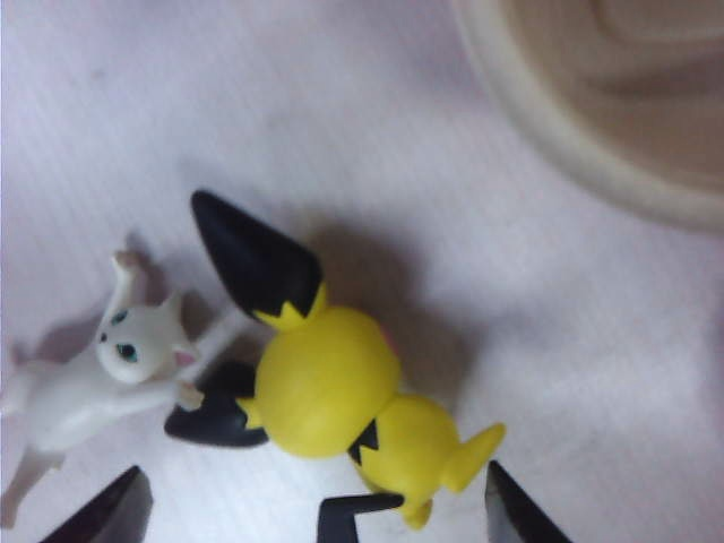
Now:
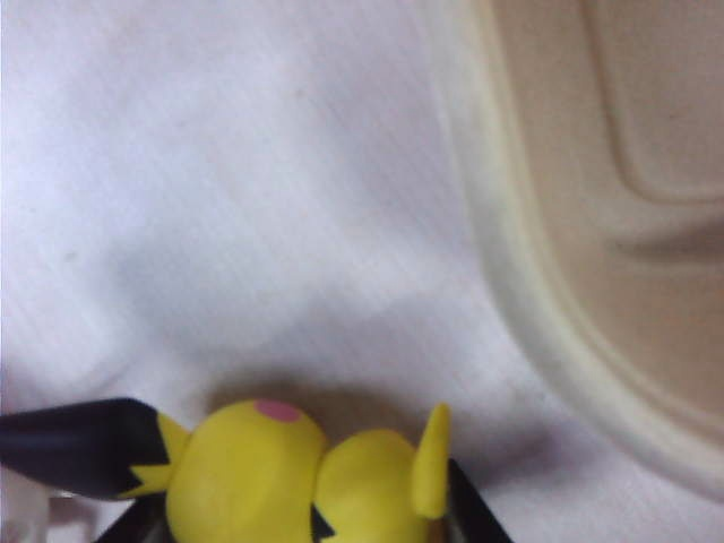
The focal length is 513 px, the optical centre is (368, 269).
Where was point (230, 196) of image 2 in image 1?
[245, 27]
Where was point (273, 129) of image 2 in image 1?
out of view
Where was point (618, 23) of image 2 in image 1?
out of view
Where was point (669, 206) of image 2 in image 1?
[635, 53]
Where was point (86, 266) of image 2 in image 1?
[113, 88]
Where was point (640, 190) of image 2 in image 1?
[612, 37]
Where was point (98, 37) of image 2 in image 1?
out of view
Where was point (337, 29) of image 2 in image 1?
out of view
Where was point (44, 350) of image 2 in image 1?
[74, 165]
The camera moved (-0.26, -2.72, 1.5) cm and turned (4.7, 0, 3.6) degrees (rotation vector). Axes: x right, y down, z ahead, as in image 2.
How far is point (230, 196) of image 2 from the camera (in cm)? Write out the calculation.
In image 1: (245, 27)
Lens distortion: small
With the camera's turn undone = (245, 27) rotated by (-4.7, 0, -3.6) degrees = (236, 84)
Parallax in y = 84 - 196 = -112 px
Pixels from centre = 84 - 269 = -185 px
Depth = (focal length * move down - pixels from centre * move ahead) / parallax = (513 * (-2.72) - (-185) * 1.5) / (-112) = (-1395.36 - (-277.5)) / (-112) = -1117.86 / (-112) = 10.0 cm
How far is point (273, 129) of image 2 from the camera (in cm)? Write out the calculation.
In image 1: out of view, so can't triangulate
Depth ~ 9.9 cm
